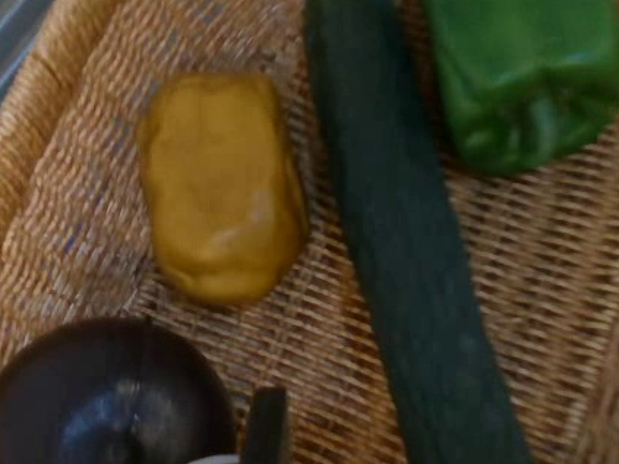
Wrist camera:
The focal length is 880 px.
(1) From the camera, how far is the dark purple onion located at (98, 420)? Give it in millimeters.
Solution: 266 millimeters
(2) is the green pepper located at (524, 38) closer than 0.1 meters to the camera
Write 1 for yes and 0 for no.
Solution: 0
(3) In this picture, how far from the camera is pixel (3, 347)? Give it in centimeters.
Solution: 32.0 centimeters
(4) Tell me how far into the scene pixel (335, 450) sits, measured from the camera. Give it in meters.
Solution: 0.320 meters
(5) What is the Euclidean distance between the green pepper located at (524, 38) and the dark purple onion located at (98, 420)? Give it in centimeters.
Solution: 18.2 centimeters
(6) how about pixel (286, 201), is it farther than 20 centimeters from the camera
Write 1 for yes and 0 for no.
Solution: 1
